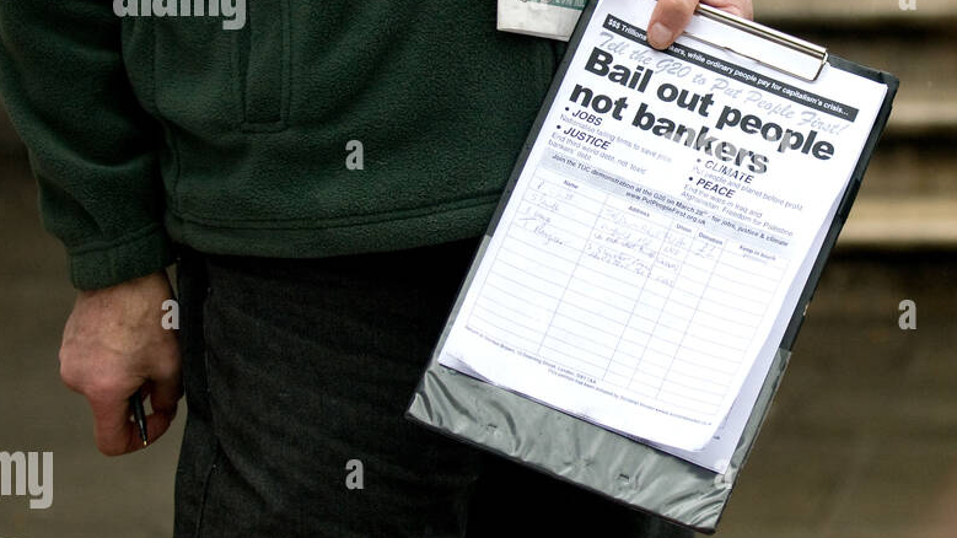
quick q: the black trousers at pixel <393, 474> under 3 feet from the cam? nope
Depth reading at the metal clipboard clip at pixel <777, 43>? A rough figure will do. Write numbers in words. six feet
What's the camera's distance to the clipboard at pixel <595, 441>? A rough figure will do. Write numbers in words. six feet
